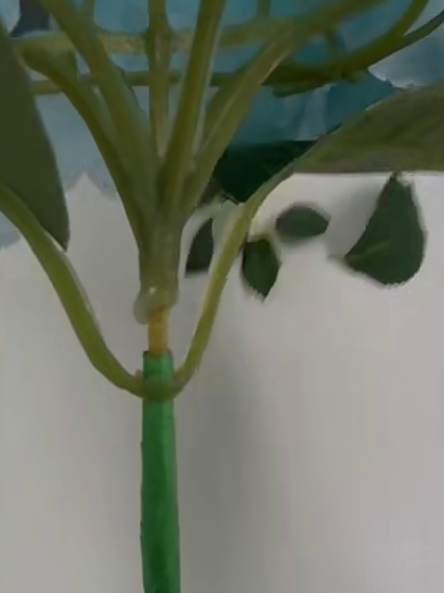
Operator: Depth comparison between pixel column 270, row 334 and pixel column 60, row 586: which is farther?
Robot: Pixel column 270, row 334
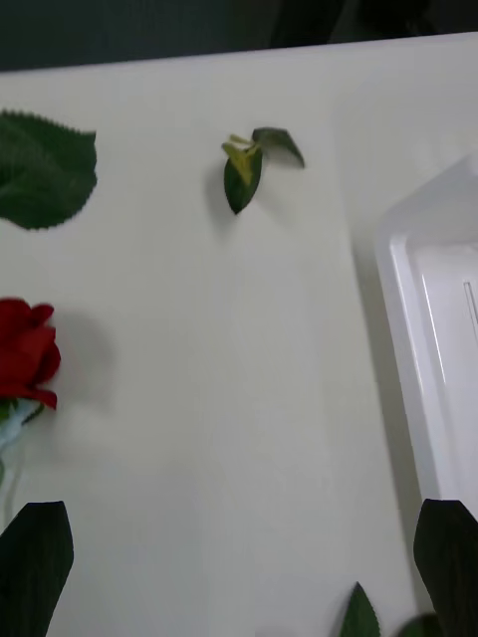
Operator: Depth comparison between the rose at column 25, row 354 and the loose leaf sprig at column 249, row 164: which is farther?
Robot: The loose leaf sprig
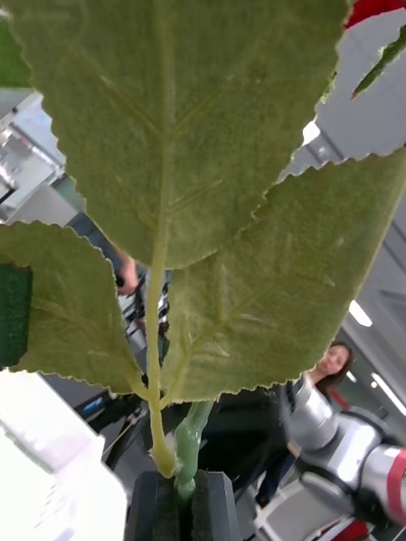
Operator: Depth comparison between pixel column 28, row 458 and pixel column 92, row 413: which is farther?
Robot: Pixel column 92, row 413
